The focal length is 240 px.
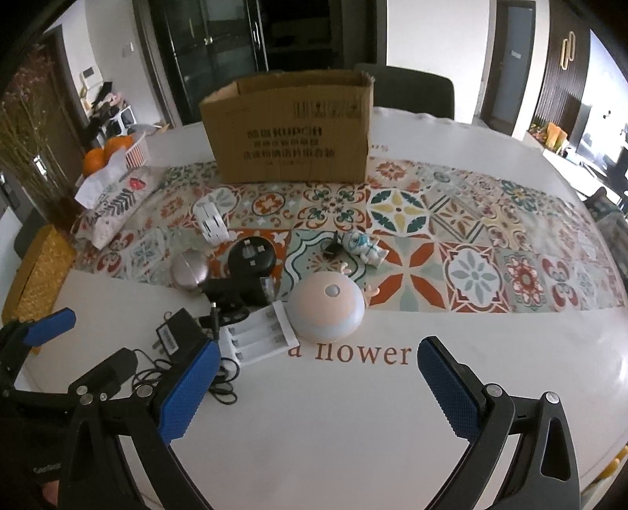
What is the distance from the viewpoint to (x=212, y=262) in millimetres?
290

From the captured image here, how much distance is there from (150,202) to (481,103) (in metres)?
3.930

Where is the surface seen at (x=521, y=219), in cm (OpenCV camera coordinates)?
(35.6, -6.9, 30.0)

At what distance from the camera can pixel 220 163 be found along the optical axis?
0.348 meters

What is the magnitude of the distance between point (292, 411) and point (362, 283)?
0.150 m

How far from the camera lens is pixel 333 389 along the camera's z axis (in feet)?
0.629

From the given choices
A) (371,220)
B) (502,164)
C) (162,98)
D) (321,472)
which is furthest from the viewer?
(162,98)

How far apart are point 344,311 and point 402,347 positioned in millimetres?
70

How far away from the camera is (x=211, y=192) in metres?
0.381

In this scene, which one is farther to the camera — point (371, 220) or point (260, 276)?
point (371, 220)

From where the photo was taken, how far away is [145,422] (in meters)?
0.046

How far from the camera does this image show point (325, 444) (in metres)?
0.161

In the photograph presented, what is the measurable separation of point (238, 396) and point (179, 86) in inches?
79.59

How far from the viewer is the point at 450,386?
7.1 cm

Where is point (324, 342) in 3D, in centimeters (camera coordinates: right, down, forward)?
(0.9, 7.7, 20.5)

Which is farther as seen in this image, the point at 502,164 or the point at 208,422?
the point at 502,164

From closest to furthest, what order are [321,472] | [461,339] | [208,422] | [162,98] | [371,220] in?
[321,472]
[208,422]
[461,339]
[371,220]
[162,98]

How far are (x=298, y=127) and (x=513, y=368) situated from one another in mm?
391

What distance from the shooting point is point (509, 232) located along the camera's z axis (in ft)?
0.933

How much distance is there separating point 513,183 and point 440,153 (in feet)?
0.577

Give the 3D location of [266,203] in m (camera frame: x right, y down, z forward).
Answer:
(-0.070, -0.077, 0.348)

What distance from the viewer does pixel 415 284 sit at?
0.248m
